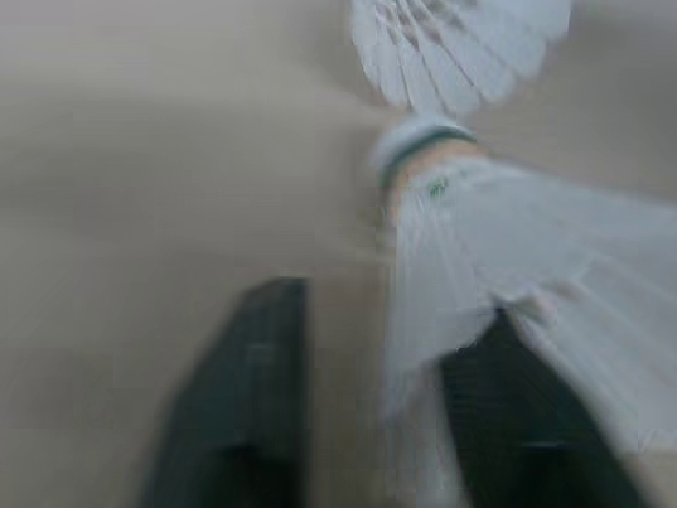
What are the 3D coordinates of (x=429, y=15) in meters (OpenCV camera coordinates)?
(0.028, -0.073, 0.152)

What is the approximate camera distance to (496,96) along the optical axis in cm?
14.2

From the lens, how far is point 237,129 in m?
0.13

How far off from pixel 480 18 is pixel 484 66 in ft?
0.05

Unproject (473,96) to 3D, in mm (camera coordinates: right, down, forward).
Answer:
(39, -45, 142)

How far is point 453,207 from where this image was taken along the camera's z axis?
11.1cm

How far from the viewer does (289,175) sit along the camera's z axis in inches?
4.93

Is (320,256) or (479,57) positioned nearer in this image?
(320,256)

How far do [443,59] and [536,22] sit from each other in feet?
0.09

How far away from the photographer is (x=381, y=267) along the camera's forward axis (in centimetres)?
11.3

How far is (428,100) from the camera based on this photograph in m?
0.14

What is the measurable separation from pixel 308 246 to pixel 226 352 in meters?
0.05

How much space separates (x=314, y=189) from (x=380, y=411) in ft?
0.20

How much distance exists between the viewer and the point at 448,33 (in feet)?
0.49

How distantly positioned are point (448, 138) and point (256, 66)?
2.53 inches

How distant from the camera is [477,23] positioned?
0.484 ft

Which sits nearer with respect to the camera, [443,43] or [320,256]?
[320,256]

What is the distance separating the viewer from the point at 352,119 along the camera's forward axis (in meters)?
0.14

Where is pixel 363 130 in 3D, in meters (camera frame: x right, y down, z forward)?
(0.007, -0.034, 0.137)
